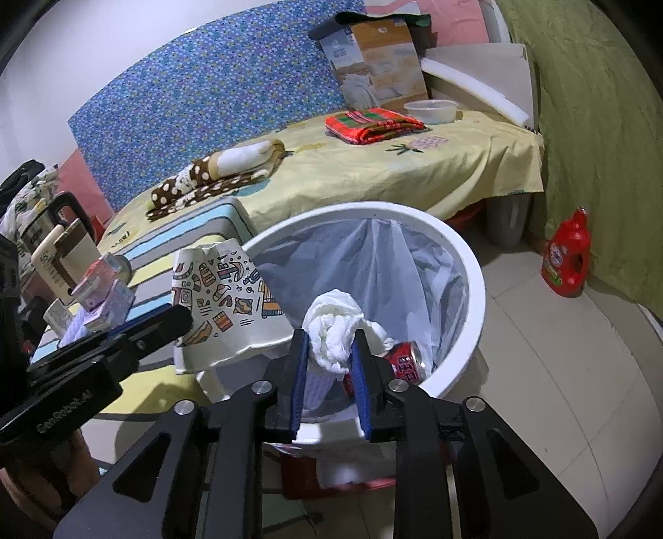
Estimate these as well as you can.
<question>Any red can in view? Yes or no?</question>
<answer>yes</answer>
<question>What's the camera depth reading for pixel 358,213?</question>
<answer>27.3 centimetres</answer>
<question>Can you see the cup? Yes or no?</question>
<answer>yes</answer>
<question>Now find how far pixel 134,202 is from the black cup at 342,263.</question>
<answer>No black cup in view, so I can't say.</answer>
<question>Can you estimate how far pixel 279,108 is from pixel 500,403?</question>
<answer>160.3 centimetres</answer>
